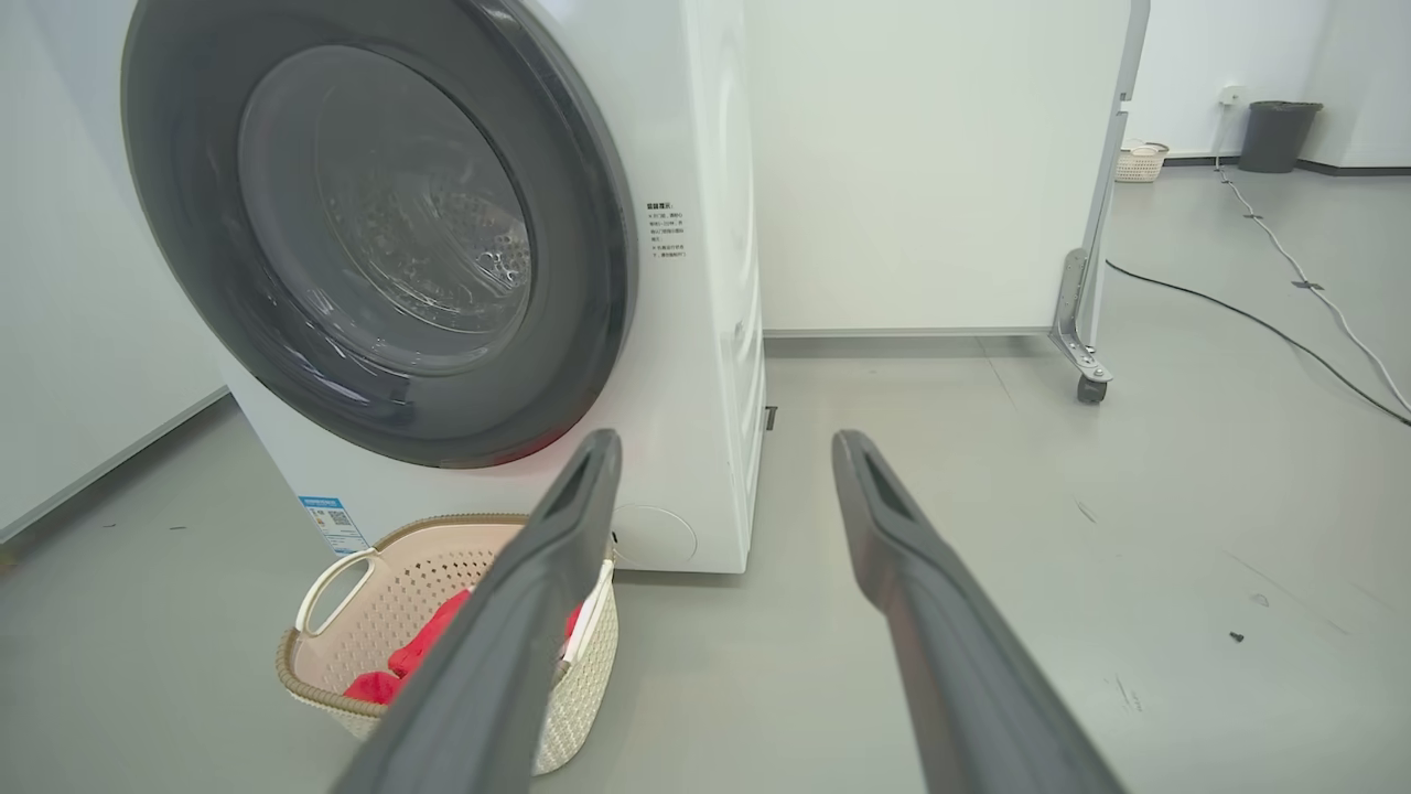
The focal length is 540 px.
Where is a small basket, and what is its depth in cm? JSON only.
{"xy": [1140, 163], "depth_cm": 228.8}
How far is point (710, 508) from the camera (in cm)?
60.7
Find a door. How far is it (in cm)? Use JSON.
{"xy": [379, 231], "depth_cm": 51.7}
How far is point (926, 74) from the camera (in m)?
0.83
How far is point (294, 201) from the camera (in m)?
0.52
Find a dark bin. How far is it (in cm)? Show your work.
Pixel: (1280, 133)
Edges: (1271, 172), (1286, 102)
Span in the image = sqrt((1286 - 1271)^2 + (172 - 102)^2) = 72 px
True span ≈ 27.5 cm
Distance from the camera = focal length * true span / span in the image = 540 * 27.5 / 72 = 206.2 cm
